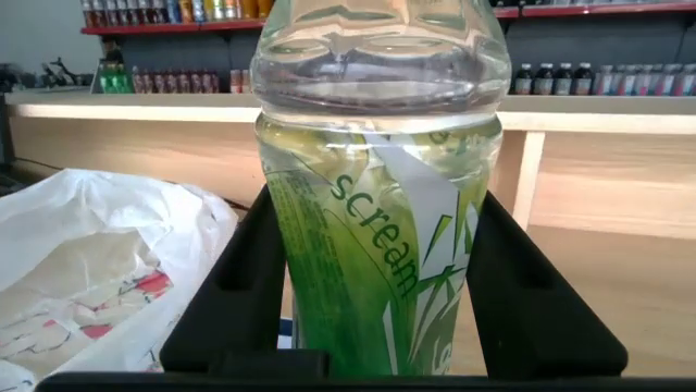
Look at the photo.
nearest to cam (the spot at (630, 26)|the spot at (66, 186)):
spot at (66, 186)
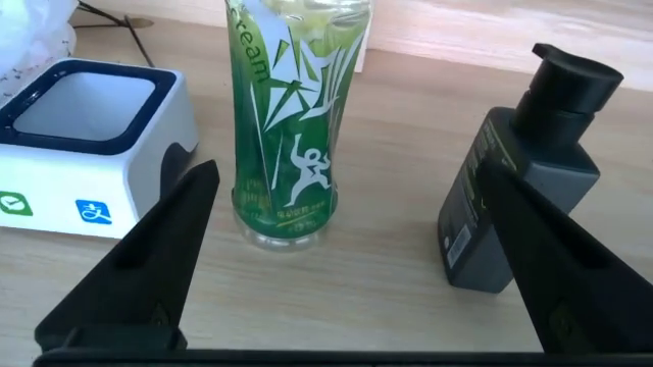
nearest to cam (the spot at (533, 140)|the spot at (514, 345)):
spot at (533, 140)
